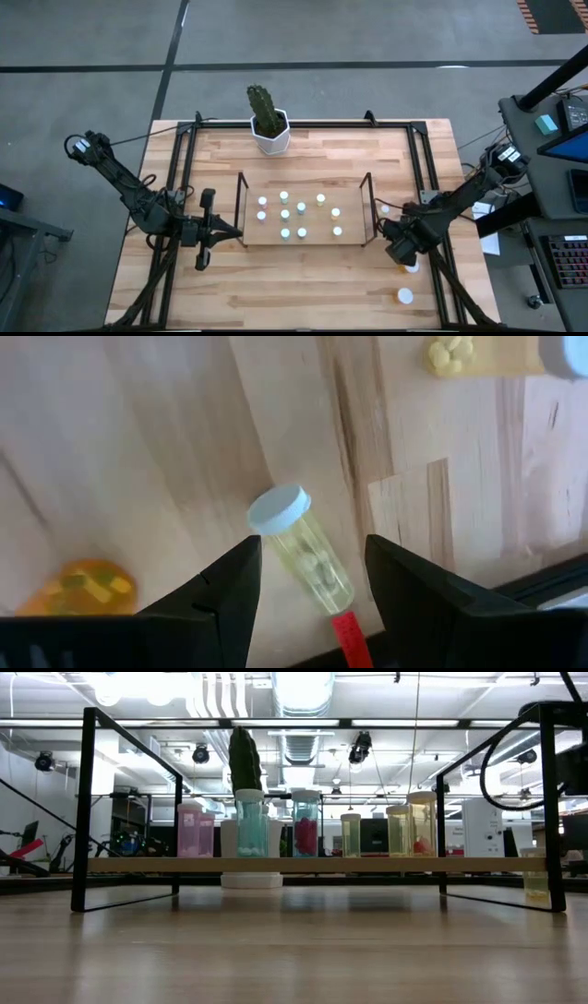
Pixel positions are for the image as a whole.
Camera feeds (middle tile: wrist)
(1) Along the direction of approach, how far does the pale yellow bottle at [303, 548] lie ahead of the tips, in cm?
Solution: approximately 2.9 centimetres
